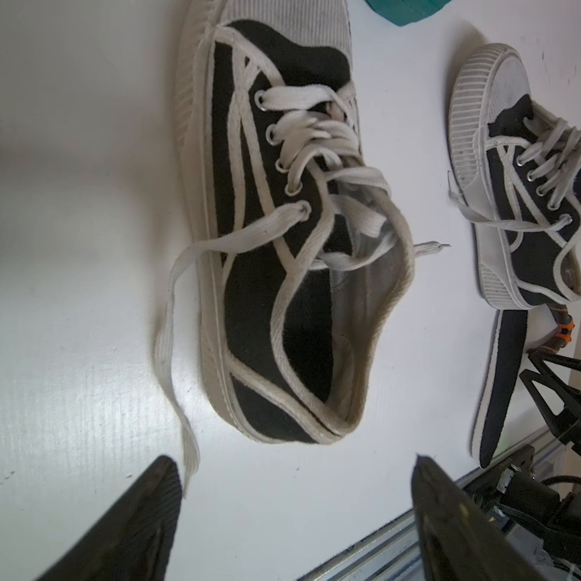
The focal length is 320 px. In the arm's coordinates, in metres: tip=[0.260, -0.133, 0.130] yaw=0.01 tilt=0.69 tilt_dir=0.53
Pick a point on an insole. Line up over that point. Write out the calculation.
Insole: at (501, 377)
Going straight down, the gripper lands at: (178, 358)
Gap right in the picture ≈ 0.391 m
Gap up in the picture ≈ -0.100 m
Picture right, in the arm's axes = (cos(yaw), sin(yaw)) = (cos(0.01), sin(0.01)) = (1.000, 0.010)
Picture up, in the arm's axes = (-sin(yaw), cos(yaw)) = (-0.010, 1.000)
Move = gap right · picture right + gap up · picture up = 0.391 · (1.000, 0.010) + (-0.100) · (-0.010, 1.000) = (0.392, -0.096) m
Goal = tip + move = (0.260, -0.133) + (0.392, -0.096) = (0.652, -0.229) m
Length of the move = √(0.392² + (-0.096)²) = 0.404 m
Already lined up (within 0.02 m)? 0.404 ≥ 0.02, so no
